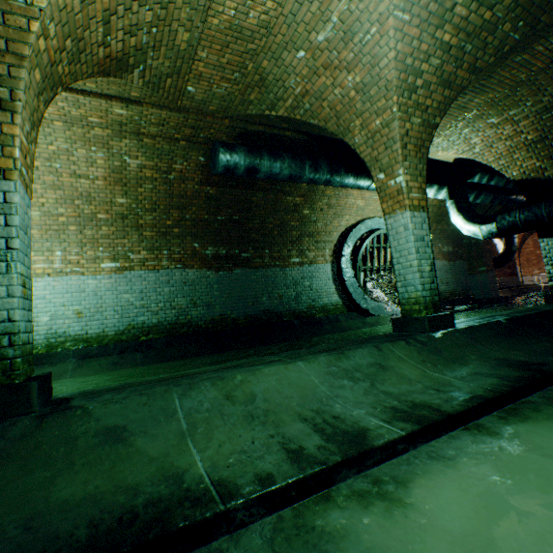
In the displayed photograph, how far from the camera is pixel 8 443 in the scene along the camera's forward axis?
1970 mm

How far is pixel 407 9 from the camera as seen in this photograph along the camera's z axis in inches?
148

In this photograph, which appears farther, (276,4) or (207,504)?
(276,4)

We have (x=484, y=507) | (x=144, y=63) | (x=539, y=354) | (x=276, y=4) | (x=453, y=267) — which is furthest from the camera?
(x=453, y=267)

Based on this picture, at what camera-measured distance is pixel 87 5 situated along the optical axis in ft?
9.79

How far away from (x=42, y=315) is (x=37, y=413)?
17.3 ft

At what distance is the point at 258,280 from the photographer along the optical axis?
8847 millimetres

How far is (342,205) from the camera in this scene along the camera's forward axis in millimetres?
9938

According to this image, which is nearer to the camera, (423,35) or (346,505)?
(346,505)

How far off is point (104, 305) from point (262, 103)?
5403 millimetres

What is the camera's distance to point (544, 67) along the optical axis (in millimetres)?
5627

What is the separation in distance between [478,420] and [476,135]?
24.2 feet

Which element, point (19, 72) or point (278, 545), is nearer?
point (278, 545)

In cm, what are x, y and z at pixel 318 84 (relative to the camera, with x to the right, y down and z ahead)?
(66, -299, 487)

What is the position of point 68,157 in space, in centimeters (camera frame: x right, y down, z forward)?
(-414, -237, 622)

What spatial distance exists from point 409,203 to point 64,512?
193 inches

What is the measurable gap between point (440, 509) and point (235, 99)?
612 cm

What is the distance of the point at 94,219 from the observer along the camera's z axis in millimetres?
7000

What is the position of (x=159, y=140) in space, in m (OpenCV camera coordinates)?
(-2.43, -2.82, 6.49)

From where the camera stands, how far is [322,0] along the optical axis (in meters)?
3.86

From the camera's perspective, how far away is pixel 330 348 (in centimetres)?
391

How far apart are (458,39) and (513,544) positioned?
5498mm

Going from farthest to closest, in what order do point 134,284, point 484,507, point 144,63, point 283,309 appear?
point 283,309 > point 134,284 > point 144,63 > point 484,507
